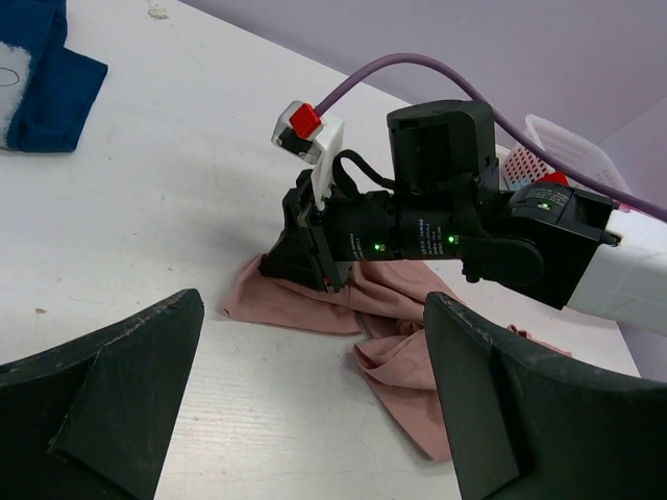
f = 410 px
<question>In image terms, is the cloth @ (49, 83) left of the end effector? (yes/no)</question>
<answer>yes</answer>
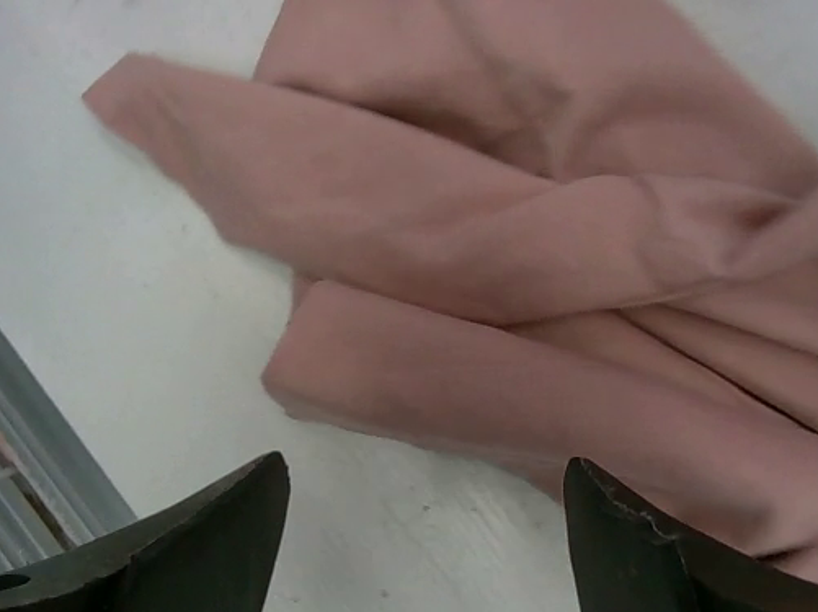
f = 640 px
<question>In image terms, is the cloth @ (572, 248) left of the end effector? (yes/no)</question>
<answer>no</answer>
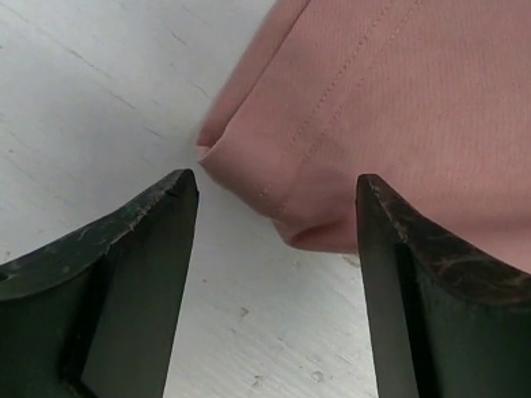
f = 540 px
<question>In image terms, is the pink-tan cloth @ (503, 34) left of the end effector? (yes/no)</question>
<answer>no</answer>
